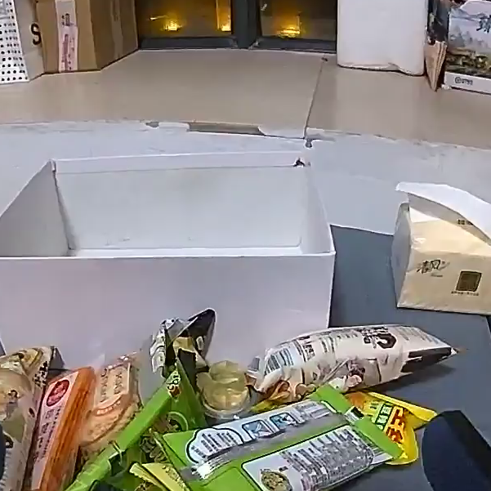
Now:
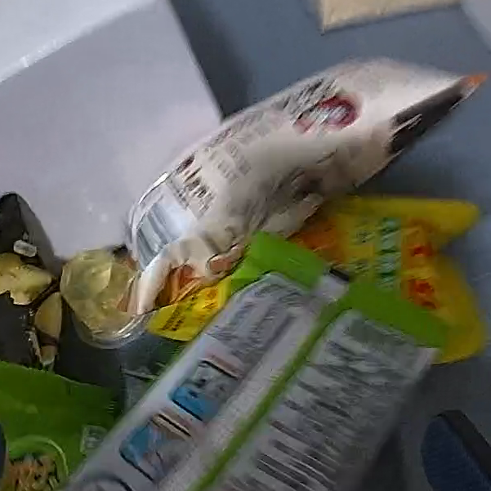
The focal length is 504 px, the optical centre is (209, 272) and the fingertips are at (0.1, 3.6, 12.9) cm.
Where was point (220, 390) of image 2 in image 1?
[290, 424]
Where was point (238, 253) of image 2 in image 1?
[312, 388]
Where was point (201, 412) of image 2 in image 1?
[280, 427]
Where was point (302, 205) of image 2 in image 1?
[351, 379]
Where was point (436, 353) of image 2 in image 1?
[390, 458]
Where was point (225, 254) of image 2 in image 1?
[306, 385]
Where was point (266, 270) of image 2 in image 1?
[322, 400]
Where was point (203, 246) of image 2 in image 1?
[300, 375]
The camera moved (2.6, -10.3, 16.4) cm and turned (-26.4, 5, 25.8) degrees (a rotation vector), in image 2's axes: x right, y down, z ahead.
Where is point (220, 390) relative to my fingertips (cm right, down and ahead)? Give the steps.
Same point in image 1: (290, 424)
Lens distortion: small
Corrected for the turn = (290, 424) rotated by (26.4, -5, -25.8) degrees = (250, 154)
Shift in y = 154 - 390 = -236 px
Pixels from centre = 154 - 272 = -118 px
Depth = (focal length * move down - pixels from centre * move ahead) / shift = (504 * (-10.3) - (-118) * 16.4) / (-236) = (-5191.2 - (-1935.2)) / (-236) = -3256 / (-236) = 13.8 cm
Right of the camera = (x - centre x) * depth / focal length = (220 - 209) * 13.8 / 504 = 0.3 cm
Down from the camera = (y - centre y) * depth / focal length = (390 - 272) * 13.8 / 504 = 3.2 cm
From the fingertips = (right, down, depth) - fingertips = (0.3, 3.2, 13.8) - (0.1, 3.6, 12.9) = (0.2, -0.4, 0.9) cm
Is that point where the fingertips would close? maybe
